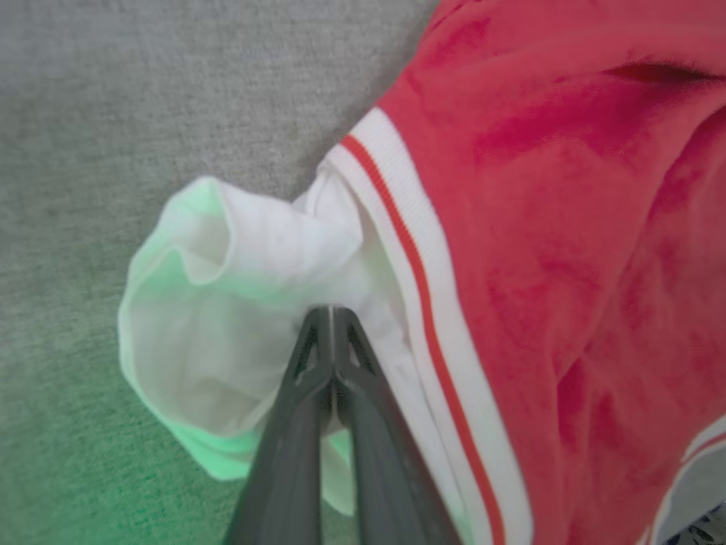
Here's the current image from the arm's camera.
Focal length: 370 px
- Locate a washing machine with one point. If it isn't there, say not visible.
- not visible
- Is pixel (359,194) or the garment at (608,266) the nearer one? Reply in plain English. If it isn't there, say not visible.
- Of pixel (359,194) and the garment at (608,266), the camera is closer to pixel (359,194).
